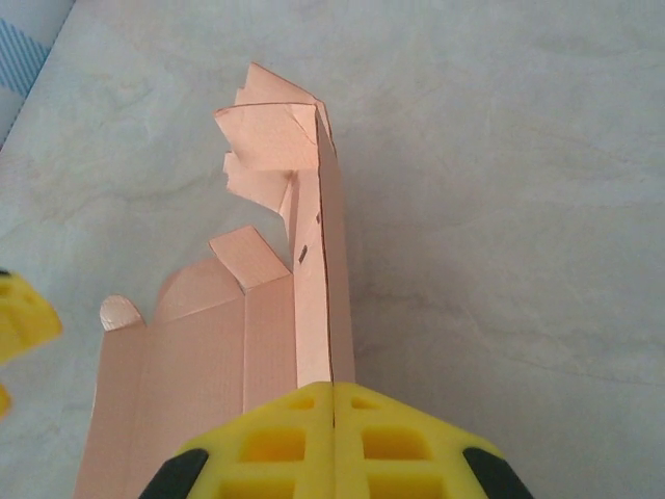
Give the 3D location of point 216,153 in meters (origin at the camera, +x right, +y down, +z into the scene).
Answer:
(-0.091, -0.080, 0.334)

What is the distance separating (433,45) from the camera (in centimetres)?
25.5

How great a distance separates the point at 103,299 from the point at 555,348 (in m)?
0.35

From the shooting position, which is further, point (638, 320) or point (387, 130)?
point (387, 130)

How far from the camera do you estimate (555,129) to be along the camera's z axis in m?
0.20

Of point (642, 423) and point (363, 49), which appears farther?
point (363, 49)

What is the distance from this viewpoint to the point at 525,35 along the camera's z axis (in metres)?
0.23

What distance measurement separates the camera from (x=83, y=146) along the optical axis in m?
0.46

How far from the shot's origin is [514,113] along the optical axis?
0.21 meters

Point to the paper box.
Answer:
[317, 260]

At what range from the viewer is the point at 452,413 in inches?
7.49

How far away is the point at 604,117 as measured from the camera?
19.3cm

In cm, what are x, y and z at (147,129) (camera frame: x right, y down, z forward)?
(-17.8, -12.0, 40.1)

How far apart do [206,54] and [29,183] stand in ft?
1.00

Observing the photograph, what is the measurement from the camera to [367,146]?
25.9cm

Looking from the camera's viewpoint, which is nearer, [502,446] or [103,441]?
[502,446]

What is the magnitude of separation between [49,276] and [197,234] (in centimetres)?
21.7

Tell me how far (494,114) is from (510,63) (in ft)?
0.10
